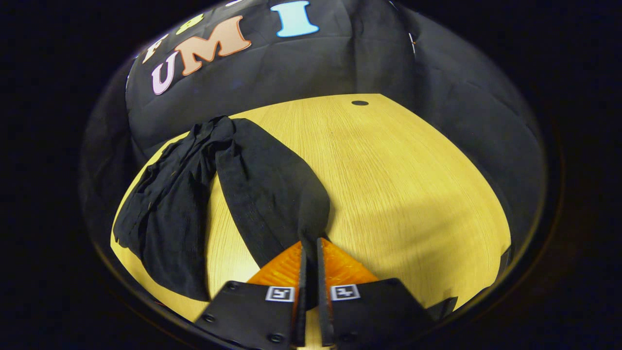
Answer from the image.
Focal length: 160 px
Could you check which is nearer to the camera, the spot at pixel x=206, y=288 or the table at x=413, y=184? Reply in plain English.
The spot at pixel x=206, y=288 is in front.
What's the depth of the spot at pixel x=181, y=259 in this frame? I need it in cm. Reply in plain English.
Its depth is about 13.6cm.
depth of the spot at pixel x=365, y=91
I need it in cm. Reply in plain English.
The spot at pixel x=365, y=91 sits about 49.7cm away.
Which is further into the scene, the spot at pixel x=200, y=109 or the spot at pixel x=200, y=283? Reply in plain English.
Probably the spot at pixel x=200, y=109.
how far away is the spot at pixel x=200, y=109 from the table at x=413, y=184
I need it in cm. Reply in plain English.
That's roughly 86.9cm.
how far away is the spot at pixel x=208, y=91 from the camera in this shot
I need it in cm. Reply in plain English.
The camera is 48.4cm from the spot at pixel x=208, y=91.
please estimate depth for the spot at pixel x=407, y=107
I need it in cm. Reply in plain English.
Roughly 52.5cm from the viewpoint.
